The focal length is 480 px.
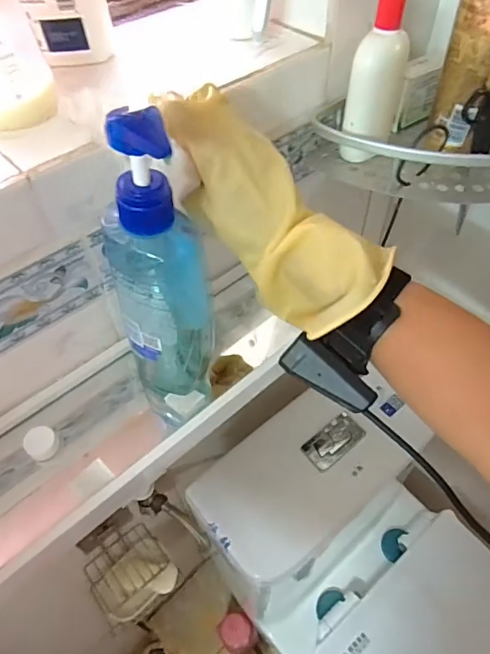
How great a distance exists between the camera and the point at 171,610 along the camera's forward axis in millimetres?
1220

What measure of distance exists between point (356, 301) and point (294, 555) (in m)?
0.41

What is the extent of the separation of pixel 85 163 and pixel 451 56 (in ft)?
1.16

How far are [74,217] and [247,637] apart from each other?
946 mm

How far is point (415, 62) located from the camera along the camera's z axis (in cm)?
51.0

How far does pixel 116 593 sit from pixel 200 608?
58.4 centimetres

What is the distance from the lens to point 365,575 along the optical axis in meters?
0.88

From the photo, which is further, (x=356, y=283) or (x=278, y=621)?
(x=278, y=621)

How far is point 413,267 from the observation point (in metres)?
0.81

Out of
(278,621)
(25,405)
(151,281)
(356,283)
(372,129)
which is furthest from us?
(278,621)

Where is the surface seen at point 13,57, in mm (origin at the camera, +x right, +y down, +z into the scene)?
(-157, -183, 323)

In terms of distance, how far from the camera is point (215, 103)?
1.055 feet

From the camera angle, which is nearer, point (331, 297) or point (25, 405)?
point (331, 297)

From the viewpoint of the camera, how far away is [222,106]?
32.2cm

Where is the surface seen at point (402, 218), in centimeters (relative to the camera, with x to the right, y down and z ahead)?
(25.6, -17.7, 76.0)

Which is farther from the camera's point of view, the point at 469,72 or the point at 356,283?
the point at 469,72

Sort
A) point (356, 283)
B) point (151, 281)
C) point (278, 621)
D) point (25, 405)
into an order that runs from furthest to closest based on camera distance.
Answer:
1. point (278, 621)
2. point (25, 405)
3. point (151, 281)
4. point (356, 283)

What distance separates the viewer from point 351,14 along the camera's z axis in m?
0.44

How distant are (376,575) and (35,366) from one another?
0.75 meters

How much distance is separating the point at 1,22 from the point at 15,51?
1.8 cm

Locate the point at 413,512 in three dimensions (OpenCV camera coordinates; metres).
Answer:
(0.336, 0.368, 0.943)

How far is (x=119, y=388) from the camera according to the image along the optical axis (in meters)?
0.56

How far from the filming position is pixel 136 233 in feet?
1.01
